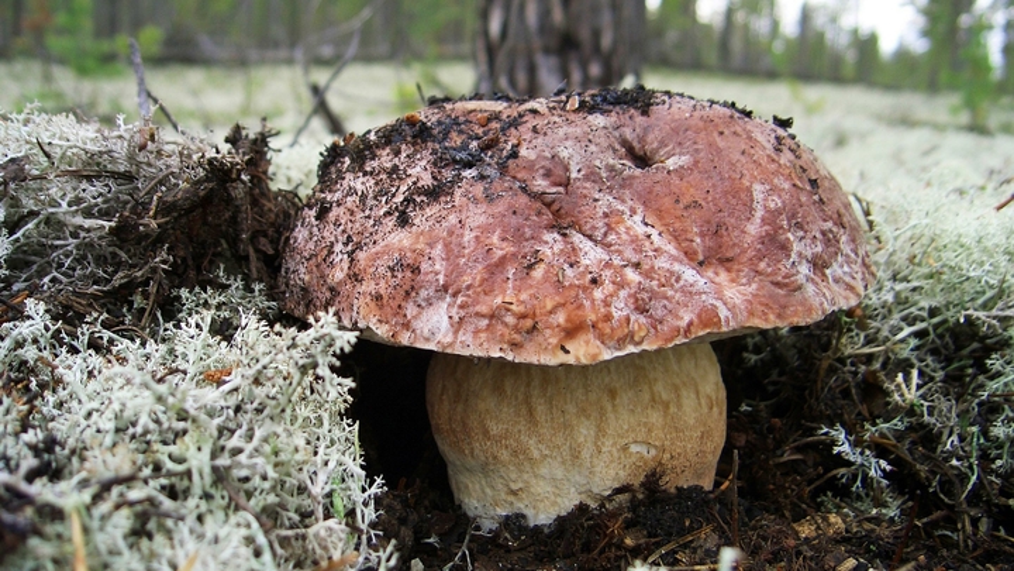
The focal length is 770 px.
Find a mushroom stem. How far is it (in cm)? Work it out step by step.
Pixel: (573, 427)
Edges: (435, 439), (723, 413)
Apparent span = sqrt((723 - 435)^2 + (439 - 413)^2) = 289 px
Physical span: about 7.3 cm
Depth = focal length * physical span / apparent span = 770 * 7.3 / 289 = 19.4 cm
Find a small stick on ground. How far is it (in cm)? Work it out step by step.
Pixel: (140, 81)
Edges: (133, 38), (147, 121)
Apparent span = sqrt((147 - 133)^2 + (121 - 38)^2) = 84 px
Physical span: about 2.7 cm
Depth = focal length * physical span / apparent span = 770 * 2.7 / 84 = 24.8 cm
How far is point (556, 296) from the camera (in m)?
0.156
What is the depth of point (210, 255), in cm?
20.3
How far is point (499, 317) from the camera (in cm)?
15.7
